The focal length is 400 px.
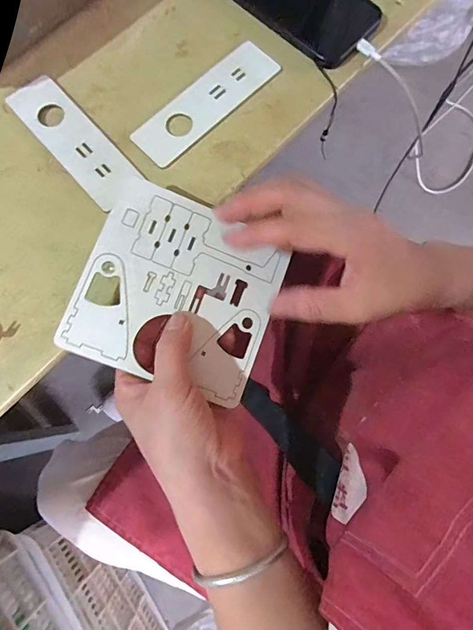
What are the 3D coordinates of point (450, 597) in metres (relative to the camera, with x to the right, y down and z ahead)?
(0.096, 0.127, 0.181)

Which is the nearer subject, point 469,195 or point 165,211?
point 165,211

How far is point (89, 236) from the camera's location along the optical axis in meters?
0.334

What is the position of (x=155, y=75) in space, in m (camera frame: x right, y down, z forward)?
(-0.076, -0.223, 0.377)

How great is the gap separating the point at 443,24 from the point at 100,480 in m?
1.386

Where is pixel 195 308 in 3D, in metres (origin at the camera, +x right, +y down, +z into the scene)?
(-0.032, -0.005, 0.313)

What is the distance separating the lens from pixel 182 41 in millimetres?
380

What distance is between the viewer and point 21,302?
32.3 centimetres

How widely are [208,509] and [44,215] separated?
267 millimetres

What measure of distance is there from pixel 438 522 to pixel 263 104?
1.129 ft

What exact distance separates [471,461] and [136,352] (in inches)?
8.85

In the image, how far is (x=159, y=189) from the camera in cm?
31.8

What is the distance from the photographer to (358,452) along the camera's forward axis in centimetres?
30.1

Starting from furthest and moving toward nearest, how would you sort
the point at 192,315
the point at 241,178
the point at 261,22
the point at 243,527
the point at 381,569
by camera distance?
the point at 261,22
the point at 241,178
the point at 192,315
the point at 243,527
the point at 381,569

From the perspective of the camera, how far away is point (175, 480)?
252 mm

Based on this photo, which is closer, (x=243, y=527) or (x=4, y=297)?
(x=243, y=527)

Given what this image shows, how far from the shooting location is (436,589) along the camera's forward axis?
0.187m

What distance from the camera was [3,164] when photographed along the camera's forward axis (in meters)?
0.350

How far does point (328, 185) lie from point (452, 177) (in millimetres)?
354

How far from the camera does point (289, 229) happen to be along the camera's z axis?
10.47 inches

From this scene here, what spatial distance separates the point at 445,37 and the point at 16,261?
4.366ft

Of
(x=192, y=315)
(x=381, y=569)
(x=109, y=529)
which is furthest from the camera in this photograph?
(x=109, y=529)
